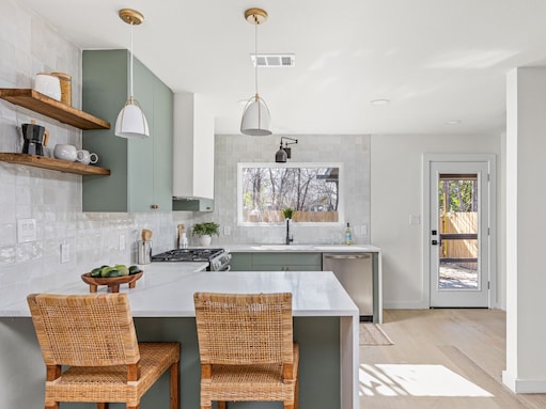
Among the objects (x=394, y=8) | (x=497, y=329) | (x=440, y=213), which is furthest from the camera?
(x=440, y=213)

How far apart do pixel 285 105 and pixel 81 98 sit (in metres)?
1.78

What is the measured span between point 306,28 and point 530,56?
156 centimetres

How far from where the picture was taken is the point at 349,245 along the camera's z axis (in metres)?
4.73

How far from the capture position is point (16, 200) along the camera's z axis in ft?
5.95

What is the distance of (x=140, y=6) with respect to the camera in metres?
1.86

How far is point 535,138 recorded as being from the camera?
2.60 meters

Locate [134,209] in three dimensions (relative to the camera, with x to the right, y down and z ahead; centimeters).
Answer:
(-90, 4, 243)

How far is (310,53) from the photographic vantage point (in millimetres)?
2358

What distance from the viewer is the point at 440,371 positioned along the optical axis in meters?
2.95

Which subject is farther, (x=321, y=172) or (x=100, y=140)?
(x=321, y=172)

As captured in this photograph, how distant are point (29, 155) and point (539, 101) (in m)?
3.19

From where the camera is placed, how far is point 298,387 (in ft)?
6.28

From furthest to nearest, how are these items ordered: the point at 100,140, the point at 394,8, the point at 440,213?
the point at 440,213 > the point at 100,140 > the point at 394,8

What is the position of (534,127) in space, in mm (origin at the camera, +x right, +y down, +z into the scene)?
(1903, -559, 2605)

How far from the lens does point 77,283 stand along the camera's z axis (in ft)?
7.26

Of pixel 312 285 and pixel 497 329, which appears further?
pixel 497 329

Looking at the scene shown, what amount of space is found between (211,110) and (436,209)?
316 centimetres

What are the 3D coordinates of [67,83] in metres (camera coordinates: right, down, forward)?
(-1.08, -0.64, 2.00)

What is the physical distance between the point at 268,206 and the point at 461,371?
9.57 ft

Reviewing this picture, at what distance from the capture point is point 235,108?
144 inches

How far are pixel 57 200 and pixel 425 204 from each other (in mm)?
4215

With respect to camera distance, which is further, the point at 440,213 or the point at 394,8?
the point at 440,213
